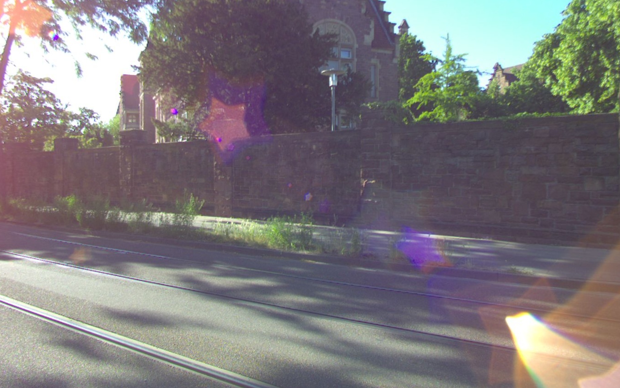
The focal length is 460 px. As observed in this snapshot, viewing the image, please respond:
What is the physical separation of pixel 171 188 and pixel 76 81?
26.5 ft

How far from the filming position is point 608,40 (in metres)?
14.9

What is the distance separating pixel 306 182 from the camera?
38.5 ft

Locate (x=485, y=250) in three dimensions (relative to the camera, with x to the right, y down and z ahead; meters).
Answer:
(2.97, 0.91, 8.26)

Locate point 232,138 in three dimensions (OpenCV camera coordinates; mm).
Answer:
(-2247, -1563, 13041)

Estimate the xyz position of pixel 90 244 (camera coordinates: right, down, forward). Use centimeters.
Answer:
(-486, 109, 980)

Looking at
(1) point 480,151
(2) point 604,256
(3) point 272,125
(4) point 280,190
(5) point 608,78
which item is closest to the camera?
(2) point 604,256

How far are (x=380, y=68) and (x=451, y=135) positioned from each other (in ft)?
96.6

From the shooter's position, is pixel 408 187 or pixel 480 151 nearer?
pixel 480 151

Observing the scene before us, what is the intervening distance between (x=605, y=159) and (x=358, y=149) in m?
4.65

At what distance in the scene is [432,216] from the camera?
33.2 ft

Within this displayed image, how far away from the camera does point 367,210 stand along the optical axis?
35.5ft

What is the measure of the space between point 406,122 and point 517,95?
69869mm

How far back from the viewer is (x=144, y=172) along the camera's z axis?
50.6 feet

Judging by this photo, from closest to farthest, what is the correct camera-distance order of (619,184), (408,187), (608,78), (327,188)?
(619,184)
(408,187)
(327,188)
(608,78)

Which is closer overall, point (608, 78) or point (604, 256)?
point (604, 256)

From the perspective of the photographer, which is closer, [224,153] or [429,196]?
[429,196]

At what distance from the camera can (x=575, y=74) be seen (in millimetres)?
15384

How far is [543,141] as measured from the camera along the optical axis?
8920 mm

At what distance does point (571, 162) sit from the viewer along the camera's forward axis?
8700 millimetres

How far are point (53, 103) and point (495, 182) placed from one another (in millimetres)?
43987

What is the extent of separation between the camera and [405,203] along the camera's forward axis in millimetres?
10401

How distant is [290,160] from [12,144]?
53.7 ft
